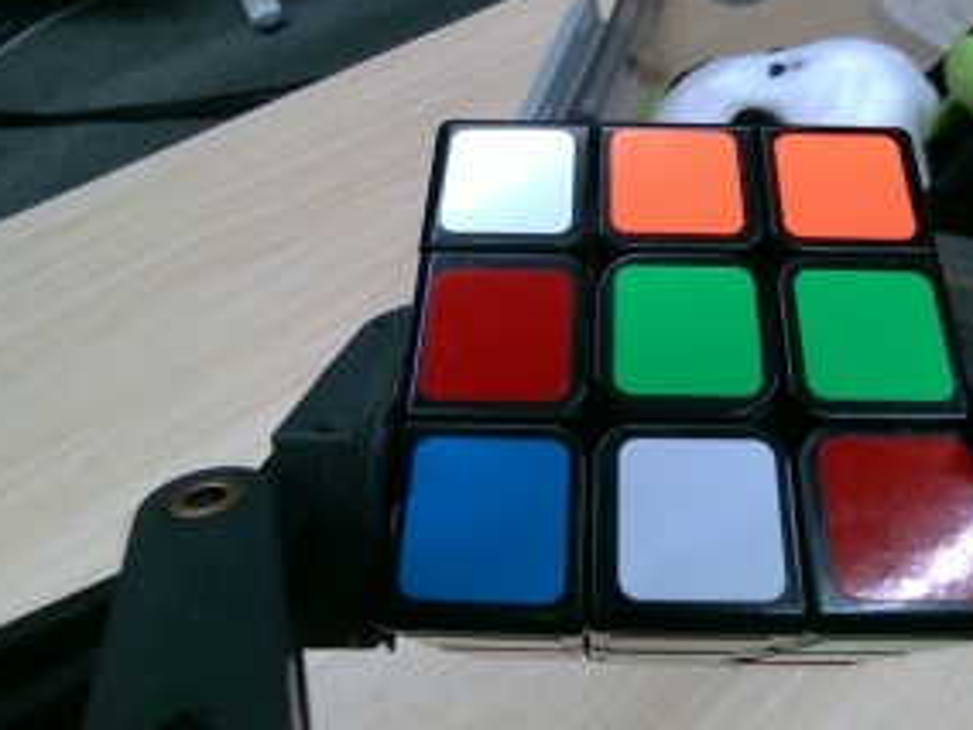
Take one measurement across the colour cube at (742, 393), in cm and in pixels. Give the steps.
True size ≈ 5.9 cm
Edge pixels: (409, 388), (967, 398)
Size in pixels = sqrt((967 - 409)^2 + (398 - 388)^2) = 558 px
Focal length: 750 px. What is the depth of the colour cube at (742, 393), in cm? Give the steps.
Distance from the camera = focal length * true size / size in pixels = 750 * 5.9 / 558 = 7.9 cm
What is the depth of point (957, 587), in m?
0.069
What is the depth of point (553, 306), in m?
0.084
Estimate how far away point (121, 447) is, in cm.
31.5
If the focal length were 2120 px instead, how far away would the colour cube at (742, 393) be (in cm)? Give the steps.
Distance from the camera = focal length * true size / size in pixels = 2120 * 5.9 / 558 = 22.4 cm
